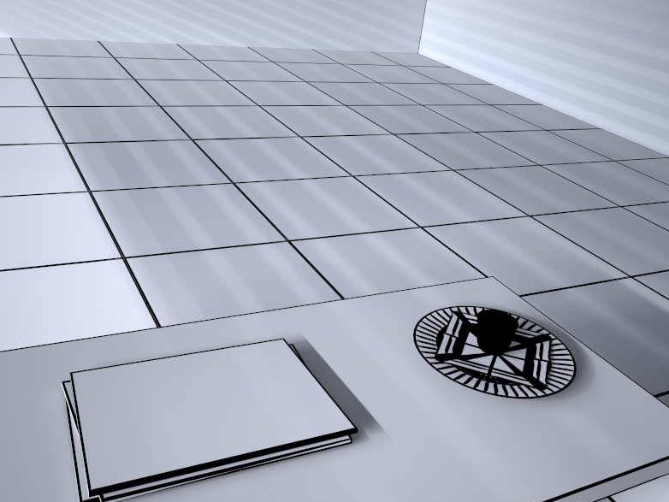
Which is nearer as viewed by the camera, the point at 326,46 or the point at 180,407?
the point at 180,407

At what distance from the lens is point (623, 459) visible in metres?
1.32

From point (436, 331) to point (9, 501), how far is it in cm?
83

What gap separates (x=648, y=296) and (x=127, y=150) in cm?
235

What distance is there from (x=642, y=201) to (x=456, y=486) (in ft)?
9.88

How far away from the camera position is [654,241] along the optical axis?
3.32 meters

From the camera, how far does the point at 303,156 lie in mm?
3781

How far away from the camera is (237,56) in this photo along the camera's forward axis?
582cm

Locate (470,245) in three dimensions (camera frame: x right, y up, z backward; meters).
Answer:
(0.55, 0.02, -3.03)

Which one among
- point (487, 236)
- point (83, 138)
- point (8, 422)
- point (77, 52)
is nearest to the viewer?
point (8, 422)

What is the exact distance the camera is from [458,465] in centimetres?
126

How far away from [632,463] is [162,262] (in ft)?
5.62

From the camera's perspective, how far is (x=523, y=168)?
4.06 metres

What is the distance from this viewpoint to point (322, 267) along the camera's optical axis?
270cm

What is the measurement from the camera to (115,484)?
1.11 meters

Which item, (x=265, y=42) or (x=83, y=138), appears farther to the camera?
(x=265, y=42)

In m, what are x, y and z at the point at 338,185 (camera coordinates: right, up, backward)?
(0.02, 0.30, -3.48)

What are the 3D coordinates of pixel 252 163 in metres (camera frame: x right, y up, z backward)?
(-0.39, 0.42, -3.60)

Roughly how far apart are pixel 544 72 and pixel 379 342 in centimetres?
455

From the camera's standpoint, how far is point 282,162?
3673mm

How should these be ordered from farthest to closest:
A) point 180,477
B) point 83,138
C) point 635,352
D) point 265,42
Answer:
point 265,42 → point 83,138 → point 635,352 → point 180,477

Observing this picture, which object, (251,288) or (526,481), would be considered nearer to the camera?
(526,481)

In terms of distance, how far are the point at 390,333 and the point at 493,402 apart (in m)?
0.27
